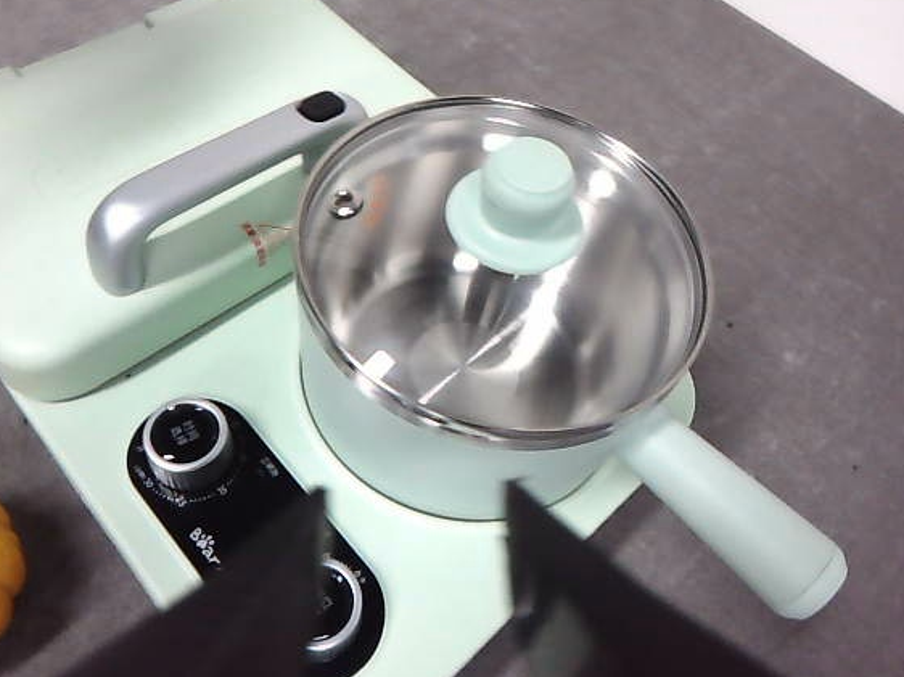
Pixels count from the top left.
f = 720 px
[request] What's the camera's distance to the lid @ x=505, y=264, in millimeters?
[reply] 245mm
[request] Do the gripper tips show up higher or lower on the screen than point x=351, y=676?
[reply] higher
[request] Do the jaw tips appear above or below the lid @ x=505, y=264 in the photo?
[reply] below
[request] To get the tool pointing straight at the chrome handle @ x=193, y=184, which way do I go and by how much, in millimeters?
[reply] 90mm to the left and 22mm up
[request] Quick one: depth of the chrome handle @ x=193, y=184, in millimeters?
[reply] 295mm
